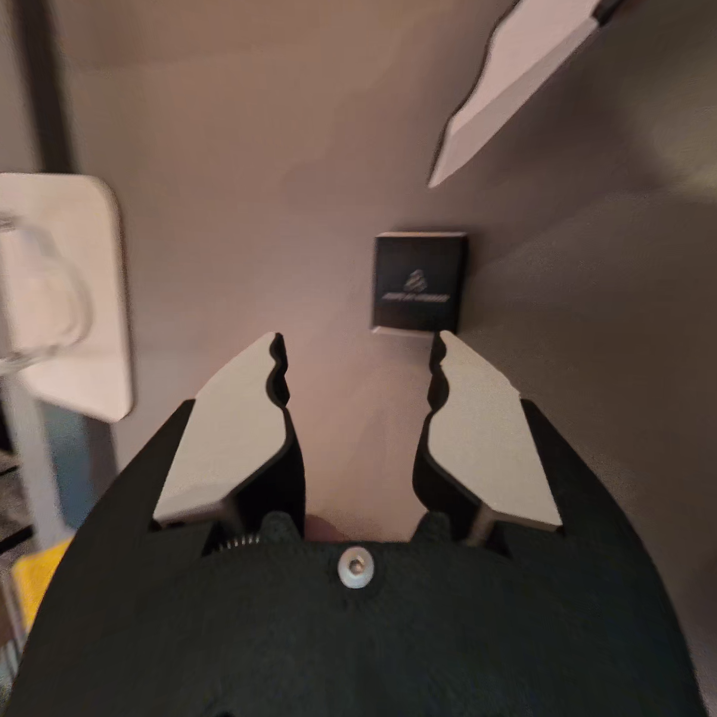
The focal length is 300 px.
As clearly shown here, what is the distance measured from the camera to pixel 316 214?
0.674 feet

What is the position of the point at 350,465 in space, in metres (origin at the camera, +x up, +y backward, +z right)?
(-0.085, -0.240, -0.006)

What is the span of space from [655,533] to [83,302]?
1.564 ft

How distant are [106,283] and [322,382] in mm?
220

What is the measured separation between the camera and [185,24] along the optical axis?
0.665 ft

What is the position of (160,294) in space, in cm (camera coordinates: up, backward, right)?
(5.6, -26.2, -17.3)

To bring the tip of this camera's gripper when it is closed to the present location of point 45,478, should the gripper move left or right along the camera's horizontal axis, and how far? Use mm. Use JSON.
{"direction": "left", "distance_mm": 397}

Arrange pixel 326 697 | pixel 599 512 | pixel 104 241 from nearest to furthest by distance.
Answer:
pixel 326 697, pixel 599 512, pixel 104 241

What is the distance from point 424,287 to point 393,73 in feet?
0.41

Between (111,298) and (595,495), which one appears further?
(111,298)

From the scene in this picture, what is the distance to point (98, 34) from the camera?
0.22 m

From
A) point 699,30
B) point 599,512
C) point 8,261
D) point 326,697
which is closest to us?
point 326,697

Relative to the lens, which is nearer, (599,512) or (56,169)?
(599,512)

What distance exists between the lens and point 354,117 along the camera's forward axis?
0.607 feet

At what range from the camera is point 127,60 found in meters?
0.22

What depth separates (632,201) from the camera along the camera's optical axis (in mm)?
154

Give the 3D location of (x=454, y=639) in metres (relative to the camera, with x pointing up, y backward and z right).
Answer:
(-0.039, -0.042, 0.013)

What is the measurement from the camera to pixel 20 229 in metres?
0.29

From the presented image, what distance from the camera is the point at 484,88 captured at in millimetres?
102

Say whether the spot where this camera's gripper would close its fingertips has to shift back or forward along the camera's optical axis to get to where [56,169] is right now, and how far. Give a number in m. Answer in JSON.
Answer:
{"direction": "forward", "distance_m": 0.122}

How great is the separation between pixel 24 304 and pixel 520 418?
0.46 m

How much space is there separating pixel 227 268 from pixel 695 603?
15.04 inches

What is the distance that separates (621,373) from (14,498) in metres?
2.96

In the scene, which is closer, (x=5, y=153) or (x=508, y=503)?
(x=508, y=503)

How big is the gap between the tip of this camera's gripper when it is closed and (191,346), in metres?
0.19

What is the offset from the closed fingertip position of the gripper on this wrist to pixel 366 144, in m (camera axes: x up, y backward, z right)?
(0.122, -0.044, 0.005)

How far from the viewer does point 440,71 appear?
167mm
